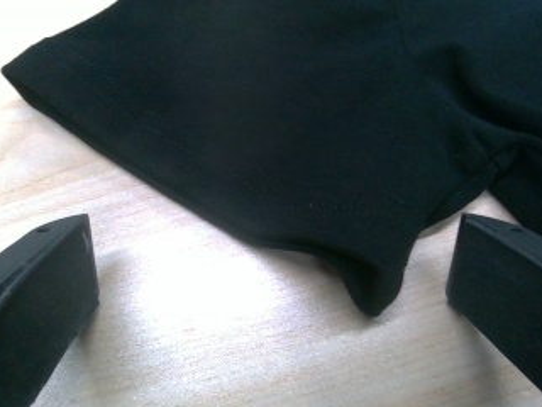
Tell me how far into the scene pixel [510, 234] sits, measured from the camera. Round it. Answer: 0.08 m
Please identify which of pixel [4, 292] and pixel [471, 38] is nearest the camera. Answer: Pixel [4, 292]
How far from the camera would you say pixel [495, 267] is? Round it. Answer: 0.08 m
